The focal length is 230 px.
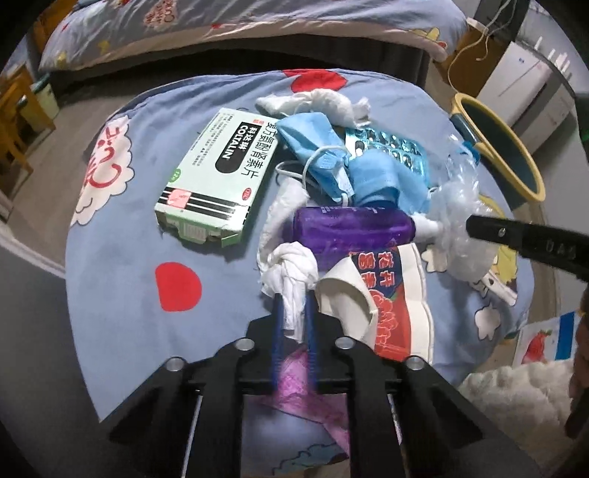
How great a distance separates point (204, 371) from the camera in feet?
0.21

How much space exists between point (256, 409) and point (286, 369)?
36mm

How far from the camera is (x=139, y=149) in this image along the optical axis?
0.18 metres

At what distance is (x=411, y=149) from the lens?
0.705ft

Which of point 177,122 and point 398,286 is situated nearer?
point 398,286

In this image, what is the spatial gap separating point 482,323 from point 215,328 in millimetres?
228

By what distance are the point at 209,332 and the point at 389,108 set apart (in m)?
0.32

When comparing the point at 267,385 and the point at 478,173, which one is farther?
the point at 478,173

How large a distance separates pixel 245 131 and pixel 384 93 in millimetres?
230

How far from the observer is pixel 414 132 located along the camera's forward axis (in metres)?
0.24

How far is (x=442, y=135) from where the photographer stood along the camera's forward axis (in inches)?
9.85

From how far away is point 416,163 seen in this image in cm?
20.7

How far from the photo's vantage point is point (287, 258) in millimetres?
128

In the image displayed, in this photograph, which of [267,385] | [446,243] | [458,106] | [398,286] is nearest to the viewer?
[267,385]

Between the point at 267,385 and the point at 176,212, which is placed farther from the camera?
the point at 176,212

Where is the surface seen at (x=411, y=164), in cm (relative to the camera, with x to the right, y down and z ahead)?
(12.0, -7.7, 20.5)

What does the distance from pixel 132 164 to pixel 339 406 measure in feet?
0.85

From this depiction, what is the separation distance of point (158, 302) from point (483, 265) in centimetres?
24.6

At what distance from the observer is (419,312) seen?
0.13 metres

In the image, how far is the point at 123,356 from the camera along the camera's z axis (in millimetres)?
112

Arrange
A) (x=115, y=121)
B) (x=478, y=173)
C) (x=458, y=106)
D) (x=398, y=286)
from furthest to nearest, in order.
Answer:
(x=458, y=106) → (x=478, y=173) → (x=115, y=121) → (x=398, y=286)

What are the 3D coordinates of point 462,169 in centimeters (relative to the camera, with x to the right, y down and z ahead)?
(15.2, -6.4, 15.9)

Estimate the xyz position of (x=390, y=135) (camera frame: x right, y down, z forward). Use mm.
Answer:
(107, -117, 222)
